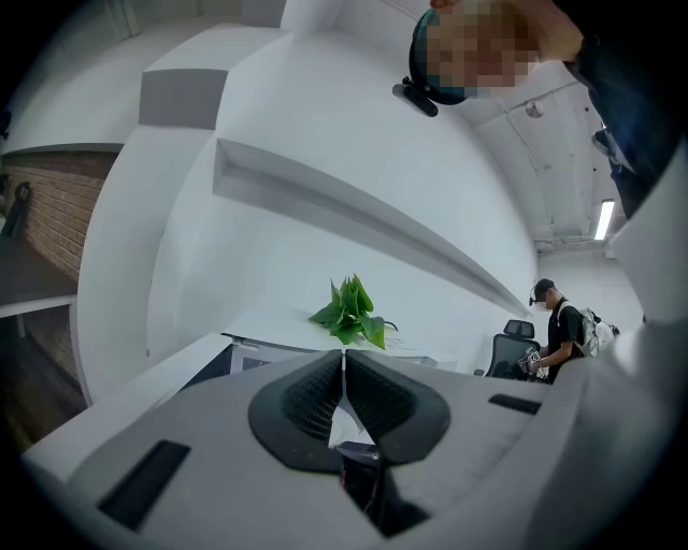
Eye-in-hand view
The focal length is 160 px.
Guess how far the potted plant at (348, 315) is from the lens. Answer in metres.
About 0.308 metres.
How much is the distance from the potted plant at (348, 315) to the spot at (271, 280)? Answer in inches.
About 16.1 inches, straight-line.
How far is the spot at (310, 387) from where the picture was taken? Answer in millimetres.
73 millimetres, roughly.
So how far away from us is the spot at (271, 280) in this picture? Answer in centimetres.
About 59.2 centimetres.
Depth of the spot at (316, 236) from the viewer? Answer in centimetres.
Roughly 65.6 centimetres.
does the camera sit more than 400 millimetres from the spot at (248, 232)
yes
